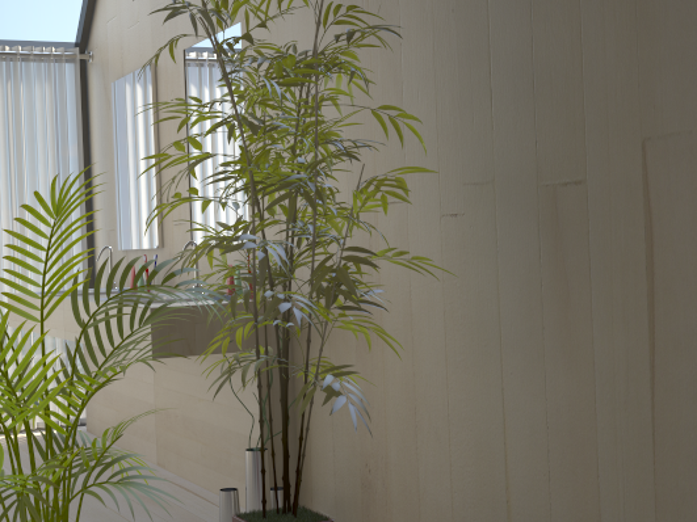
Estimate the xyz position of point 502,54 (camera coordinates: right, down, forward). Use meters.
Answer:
(0.39, -0.53, 2.99)

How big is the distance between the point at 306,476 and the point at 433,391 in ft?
3.14

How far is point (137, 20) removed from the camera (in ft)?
18.4

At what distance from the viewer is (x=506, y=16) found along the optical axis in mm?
2971

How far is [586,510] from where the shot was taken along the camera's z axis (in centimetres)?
278

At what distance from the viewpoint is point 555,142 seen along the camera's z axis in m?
2.82

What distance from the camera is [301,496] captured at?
4.17 metres

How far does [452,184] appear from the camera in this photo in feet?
10.6

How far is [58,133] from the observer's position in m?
6.31

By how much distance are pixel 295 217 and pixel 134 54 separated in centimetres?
297

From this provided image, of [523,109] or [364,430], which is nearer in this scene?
[523,109]

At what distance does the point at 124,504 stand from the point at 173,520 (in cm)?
37

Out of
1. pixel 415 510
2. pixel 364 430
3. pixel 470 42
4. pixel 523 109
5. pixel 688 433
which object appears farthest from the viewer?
pixel 364 430

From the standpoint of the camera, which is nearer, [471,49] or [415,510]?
[471,49]

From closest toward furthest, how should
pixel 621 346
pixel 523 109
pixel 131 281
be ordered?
1. pixel 621 346
2. pixel 523 109
3. pixel 131 281

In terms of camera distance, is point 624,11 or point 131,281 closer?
point 624,11

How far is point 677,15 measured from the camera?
2.45 m

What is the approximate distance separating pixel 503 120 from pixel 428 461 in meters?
1.03

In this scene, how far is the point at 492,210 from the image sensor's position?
120 inches

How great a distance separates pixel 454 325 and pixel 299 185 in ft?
2.11

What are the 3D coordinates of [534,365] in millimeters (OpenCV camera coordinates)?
(462, 260, 2927)

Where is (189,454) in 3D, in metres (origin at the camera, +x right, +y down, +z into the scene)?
(-0.66, 0.80, 4.81)

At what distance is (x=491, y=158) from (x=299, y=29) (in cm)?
123
